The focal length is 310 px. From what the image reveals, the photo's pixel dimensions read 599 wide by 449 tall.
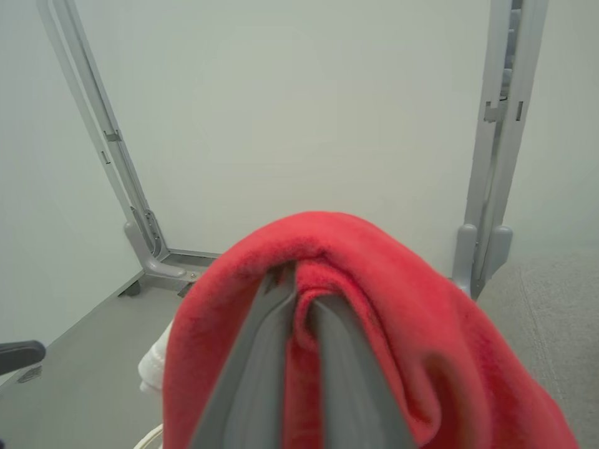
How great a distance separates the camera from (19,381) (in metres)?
0.761

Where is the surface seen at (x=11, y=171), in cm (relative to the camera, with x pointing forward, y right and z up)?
(66.9, -65.8, 12.2)

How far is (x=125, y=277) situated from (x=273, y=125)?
27.13 inches

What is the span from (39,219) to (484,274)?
111.8cm

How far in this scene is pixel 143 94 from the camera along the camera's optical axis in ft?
2.876

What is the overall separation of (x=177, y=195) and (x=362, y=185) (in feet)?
2.015

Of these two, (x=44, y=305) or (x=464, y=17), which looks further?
(x=44, y=305)

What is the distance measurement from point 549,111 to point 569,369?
51.3 cm

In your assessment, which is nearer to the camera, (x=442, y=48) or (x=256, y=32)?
(x=442, y=48)

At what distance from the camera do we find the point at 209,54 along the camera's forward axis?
758 mm

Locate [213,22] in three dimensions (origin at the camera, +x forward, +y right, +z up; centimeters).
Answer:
(71.8, -19.6, 46.2)

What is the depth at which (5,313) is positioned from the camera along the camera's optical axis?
65.8 centimetres

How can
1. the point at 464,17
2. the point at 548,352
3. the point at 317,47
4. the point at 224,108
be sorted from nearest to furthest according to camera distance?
the point at 548,352
the point at 464,17
the point at 317,47
the point at 224,108

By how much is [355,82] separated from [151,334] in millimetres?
869

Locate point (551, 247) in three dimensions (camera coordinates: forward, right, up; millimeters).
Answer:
(684, 573, -51)

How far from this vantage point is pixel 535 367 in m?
0.300

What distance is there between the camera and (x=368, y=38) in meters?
0.634

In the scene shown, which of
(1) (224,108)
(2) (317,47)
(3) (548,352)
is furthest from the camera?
(1) (224,108)

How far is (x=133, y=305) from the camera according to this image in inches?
39.86

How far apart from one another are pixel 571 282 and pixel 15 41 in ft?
3.719

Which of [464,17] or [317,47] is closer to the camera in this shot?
[464,17]

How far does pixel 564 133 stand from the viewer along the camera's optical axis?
1.933 ft

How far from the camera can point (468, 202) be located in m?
0.710
